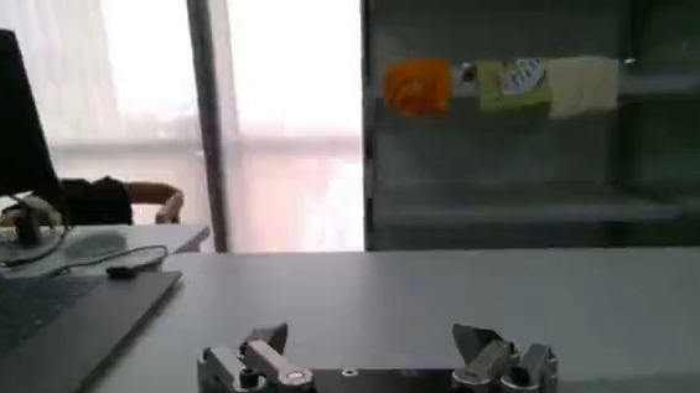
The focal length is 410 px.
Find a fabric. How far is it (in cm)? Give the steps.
Pixel: (418, 89)
Edges: (384, 88), (451, 88)
Apparent size = 451 - 384 = 67 px
True size ~ 18.4 cm
Depth = focal length * true size / apparent size = 410 * 18.4 / 67 = 112.6 cm
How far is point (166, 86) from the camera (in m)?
1.76
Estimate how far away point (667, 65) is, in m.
1.24
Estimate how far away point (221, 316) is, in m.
0.48
